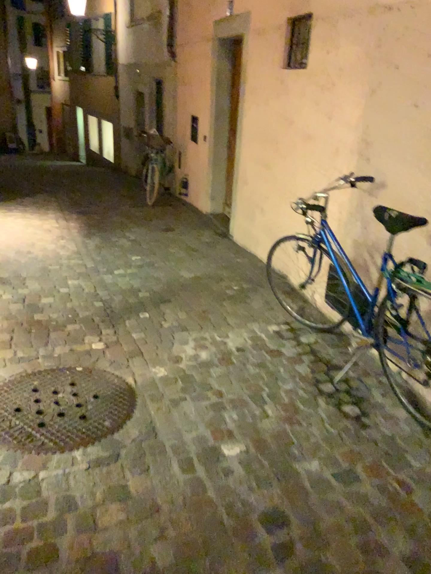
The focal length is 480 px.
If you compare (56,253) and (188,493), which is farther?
(56,253)

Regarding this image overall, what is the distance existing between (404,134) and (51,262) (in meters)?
3.08

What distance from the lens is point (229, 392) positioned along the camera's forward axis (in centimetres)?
238

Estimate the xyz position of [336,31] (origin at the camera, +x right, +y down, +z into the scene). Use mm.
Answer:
(768, -1570, 3008)

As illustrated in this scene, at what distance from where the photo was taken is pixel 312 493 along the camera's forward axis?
1.76m

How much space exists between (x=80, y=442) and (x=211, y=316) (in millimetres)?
1506

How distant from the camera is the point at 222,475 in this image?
1.82 metres

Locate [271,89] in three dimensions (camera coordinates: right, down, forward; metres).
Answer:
(0.51, -1.70, 4.26)

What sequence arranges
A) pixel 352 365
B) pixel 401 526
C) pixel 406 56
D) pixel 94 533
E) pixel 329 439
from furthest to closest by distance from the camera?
pixel 352 365 → pixel 406 56 → pixel 329 439 → pixel 401 526 → pixel 94 533

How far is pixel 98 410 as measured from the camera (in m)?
2.21

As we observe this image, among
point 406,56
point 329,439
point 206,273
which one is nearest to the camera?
point 329,439

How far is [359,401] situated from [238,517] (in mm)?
979

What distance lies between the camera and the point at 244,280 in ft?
13.2

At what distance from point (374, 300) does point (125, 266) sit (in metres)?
2.37

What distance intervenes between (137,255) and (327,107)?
2208 mm

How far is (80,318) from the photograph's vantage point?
3176mm

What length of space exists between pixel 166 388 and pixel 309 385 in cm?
74

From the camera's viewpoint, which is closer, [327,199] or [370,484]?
[370,484]

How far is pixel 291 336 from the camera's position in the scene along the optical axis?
3.05 metres

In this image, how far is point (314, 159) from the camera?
3.50m

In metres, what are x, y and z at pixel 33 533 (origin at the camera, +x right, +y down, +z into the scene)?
(-0.57, 0.80, 1.51)

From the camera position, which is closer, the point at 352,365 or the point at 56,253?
the point at 352,365

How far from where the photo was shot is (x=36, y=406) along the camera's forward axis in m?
2.22
